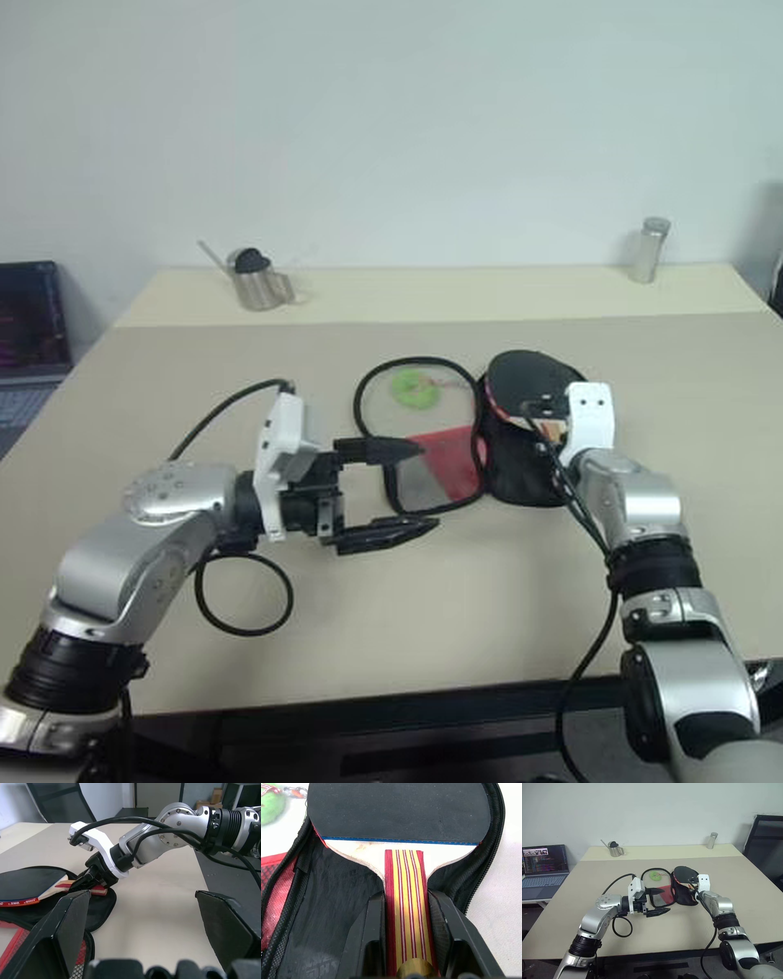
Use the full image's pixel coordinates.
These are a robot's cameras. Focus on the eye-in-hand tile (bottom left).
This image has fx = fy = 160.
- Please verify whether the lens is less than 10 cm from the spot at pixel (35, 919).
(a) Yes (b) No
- b
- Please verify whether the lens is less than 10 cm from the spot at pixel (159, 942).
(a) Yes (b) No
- b
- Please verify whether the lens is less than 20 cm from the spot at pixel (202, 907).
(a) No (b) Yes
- b
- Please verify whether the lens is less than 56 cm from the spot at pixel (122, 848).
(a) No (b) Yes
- b
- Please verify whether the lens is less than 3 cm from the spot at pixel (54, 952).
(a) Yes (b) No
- b
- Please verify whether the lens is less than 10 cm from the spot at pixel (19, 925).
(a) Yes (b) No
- b
